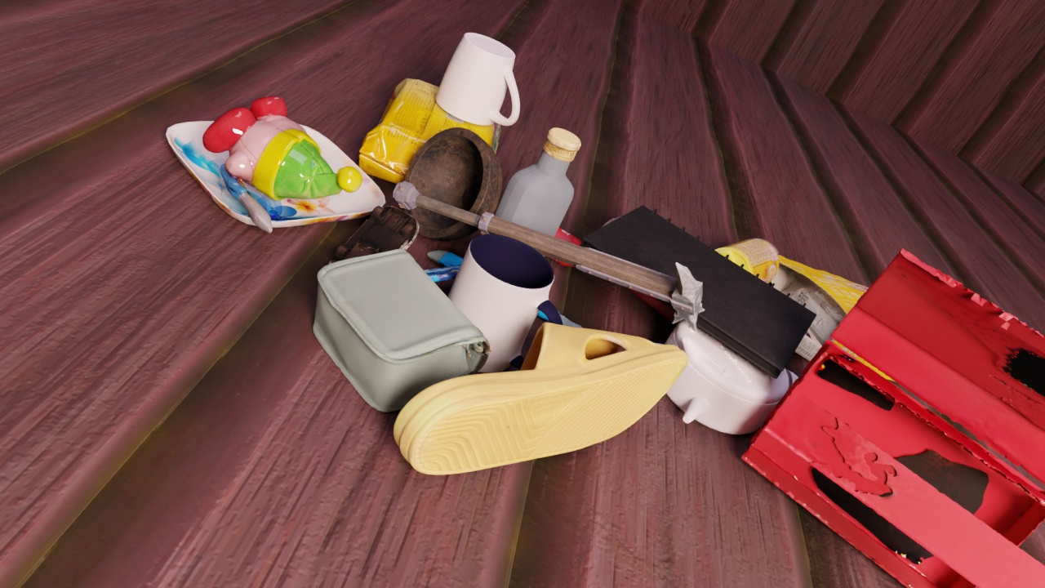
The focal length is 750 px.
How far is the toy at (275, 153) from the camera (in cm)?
70.5
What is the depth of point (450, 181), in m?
0.782
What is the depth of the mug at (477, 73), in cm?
93.0
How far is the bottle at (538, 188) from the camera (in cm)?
78.6
